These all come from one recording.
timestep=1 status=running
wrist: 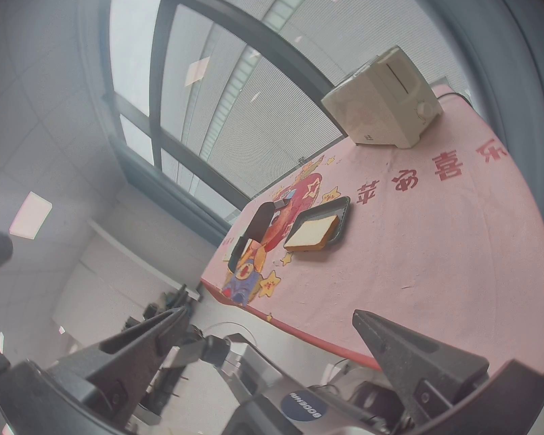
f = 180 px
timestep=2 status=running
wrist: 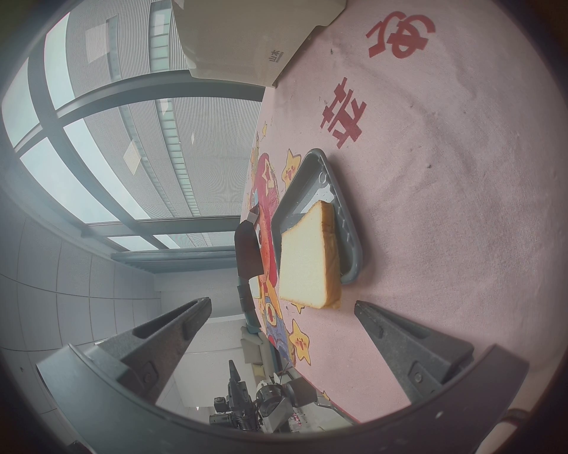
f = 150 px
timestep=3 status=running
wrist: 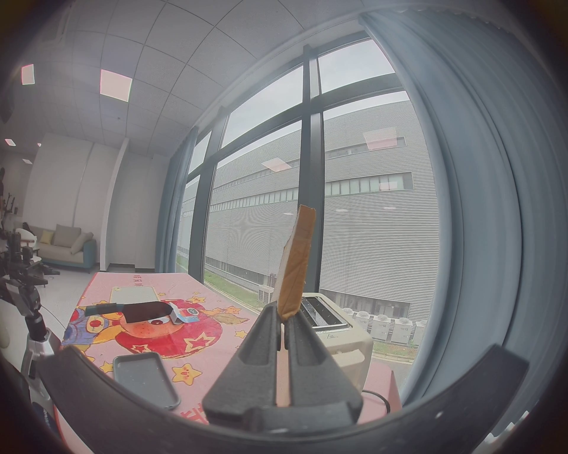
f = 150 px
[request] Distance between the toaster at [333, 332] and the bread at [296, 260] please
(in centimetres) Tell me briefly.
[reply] I get 16.9 cm.
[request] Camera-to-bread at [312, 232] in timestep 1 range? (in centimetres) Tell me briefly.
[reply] About 31.3 cm from the camera.
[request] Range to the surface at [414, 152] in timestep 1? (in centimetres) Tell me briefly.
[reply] I'd say 24.2 cm.
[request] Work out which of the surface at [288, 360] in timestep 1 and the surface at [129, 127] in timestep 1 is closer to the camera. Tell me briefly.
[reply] The surface at [288, 360] in timestep 1.
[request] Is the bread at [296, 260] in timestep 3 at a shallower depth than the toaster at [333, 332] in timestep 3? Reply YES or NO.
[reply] YES
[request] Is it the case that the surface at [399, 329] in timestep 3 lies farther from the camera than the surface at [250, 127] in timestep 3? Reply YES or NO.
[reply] NO
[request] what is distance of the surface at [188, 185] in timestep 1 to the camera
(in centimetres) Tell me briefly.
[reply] The surface at [188, 185] in timestep 1 sits about 240.9 cm away.
